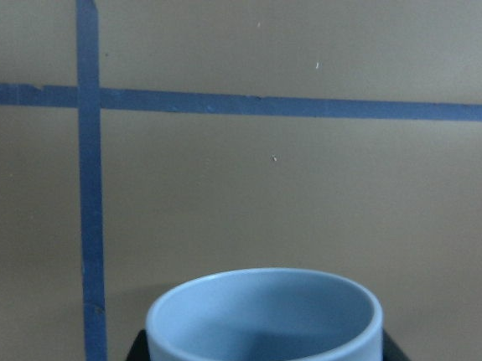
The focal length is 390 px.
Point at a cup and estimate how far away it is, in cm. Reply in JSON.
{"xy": [257, 334], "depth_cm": 17.7}
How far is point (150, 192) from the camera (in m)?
0.188
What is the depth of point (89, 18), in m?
0.179
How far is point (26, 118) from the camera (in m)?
0.176
